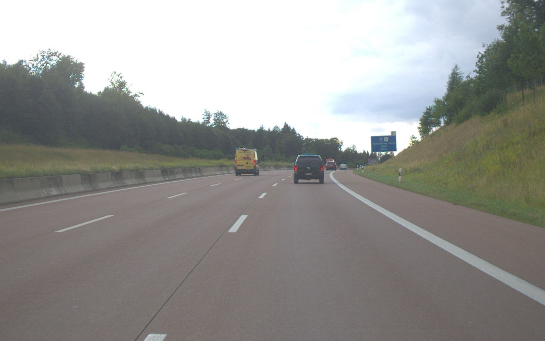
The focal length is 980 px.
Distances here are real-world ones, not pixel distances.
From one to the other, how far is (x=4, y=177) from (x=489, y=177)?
22.3 metres

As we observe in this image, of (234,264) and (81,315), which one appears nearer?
(81,315)

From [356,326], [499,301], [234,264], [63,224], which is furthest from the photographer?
[63,224]

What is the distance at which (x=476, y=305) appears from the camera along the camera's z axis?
1017 centimetres

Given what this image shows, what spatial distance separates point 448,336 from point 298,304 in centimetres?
218

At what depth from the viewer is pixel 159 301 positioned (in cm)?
1042

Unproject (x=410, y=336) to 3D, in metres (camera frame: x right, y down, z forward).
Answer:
(1.18, 1.40, 8.39)

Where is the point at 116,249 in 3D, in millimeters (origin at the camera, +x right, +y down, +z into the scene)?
(-2558, 1284, 16152)

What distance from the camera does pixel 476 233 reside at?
64.9ft

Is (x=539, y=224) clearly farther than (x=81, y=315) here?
Yes

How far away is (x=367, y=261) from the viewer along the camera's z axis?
569 inches

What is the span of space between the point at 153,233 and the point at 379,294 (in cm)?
912

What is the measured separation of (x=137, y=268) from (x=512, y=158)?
35014mm

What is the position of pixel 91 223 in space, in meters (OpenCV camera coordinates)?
(-4.06, 1.19, 22.07)

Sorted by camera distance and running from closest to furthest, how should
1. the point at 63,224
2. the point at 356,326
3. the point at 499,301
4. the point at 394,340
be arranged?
the point at 394,340
the point at 356,326
the point at 499,301
the point at 63,224

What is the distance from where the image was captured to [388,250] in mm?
16275

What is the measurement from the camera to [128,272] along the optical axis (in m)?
13.0

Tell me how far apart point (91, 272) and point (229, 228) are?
7.77 metres

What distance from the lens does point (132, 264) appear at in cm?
1411

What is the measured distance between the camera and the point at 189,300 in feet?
34.0

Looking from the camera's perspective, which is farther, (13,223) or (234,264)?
(13,223)

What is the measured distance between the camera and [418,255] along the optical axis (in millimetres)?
15457

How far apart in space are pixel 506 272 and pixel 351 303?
368cm
